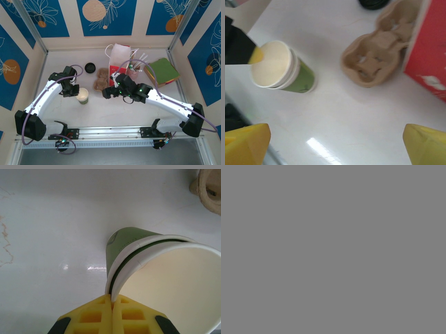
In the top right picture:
- left/right distance from the fingertips to the cup seen at (x=301, y=79)
Report lengths in millimetres.
- Left by 69mm
- Would moving the gripper 70mm in its pointing direction leave it still before the cup seen at (x=301, y=79)? Return a boolean.
- True
